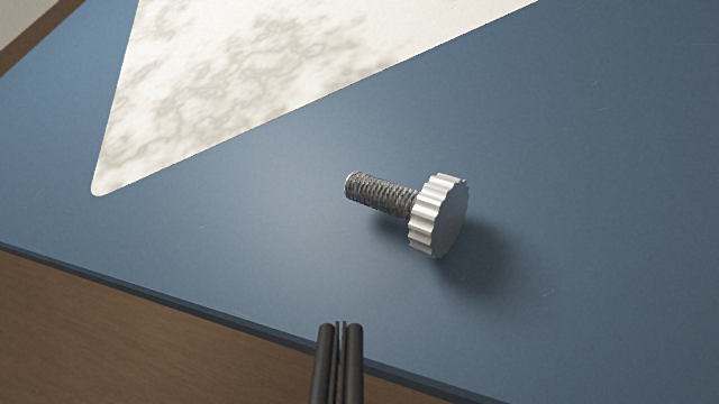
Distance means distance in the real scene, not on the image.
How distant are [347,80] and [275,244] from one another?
0.105 m

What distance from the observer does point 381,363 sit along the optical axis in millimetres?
128

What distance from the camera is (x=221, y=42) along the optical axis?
0.976 feet

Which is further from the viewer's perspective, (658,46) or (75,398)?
(75,398)

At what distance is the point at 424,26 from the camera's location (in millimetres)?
226

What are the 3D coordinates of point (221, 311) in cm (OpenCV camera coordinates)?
(-5.6, 4.5, 15.9)

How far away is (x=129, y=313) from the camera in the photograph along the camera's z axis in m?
1.269

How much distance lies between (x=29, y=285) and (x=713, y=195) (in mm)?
1985

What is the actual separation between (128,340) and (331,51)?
51.23 inches

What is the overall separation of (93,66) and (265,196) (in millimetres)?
280

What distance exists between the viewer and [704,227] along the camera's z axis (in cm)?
12.0

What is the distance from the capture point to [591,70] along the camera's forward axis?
0.555ft

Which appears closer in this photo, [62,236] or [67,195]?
[62,236]

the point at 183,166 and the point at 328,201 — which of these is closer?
the point at 328,201

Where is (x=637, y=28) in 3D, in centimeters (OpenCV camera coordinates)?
(12.4, -7.7, 17.4)

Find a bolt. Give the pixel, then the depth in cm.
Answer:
(428,213), 12.2 cm

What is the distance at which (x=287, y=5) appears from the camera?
11.74 inches

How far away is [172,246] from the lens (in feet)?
0.621
